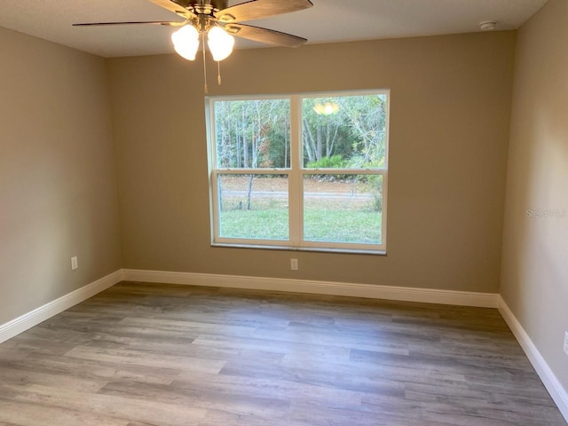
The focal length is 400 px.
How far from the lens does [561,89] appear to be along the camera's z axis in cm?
225

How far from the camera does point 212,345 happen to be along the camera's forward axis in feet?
9.50

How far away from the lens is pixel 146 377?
2514 millimetres

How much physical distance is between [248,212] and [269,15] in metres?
2.38

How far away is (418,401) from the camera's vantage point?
223cm

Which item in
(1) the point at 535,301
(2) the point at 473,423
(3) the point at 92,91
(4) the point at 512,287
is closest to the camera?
(2) the point at 473,423

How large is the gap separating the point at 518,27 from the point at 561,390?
8.24 ft

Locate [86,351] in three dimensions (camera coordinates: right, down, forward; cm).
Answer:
(-140, 98, 284)

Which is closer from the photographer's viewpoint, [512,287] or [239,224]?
[512,287]

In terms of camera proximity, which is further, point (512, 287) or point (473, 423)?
point (512, 287)

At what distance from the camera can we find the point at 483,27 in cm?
295

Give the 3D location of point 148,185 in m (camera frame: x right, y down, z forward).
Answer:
(-1.39, -0.28, 4.10)

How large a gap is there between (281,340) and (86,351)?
139cm

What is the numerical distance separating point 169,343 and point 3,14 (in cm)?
250

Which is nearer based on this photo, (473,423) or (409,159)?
(473,423)

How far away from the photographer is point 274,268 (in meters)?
3.95

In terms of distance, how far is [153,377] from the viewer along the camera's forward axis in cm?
251

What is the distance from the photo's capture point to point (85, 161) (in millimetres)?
3750

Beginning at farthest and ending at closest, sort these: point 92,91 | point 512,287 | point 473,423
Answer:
point 92,91 → point 512,287 → point 473,423

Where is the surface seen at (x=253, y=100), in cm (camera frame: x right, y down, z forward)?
(-29, -108, 384)

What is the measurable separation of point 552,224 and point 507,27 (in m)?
1.60

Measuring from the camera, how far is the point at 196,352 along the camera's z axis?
9.20ft

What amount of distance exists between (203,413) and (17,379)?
127cm
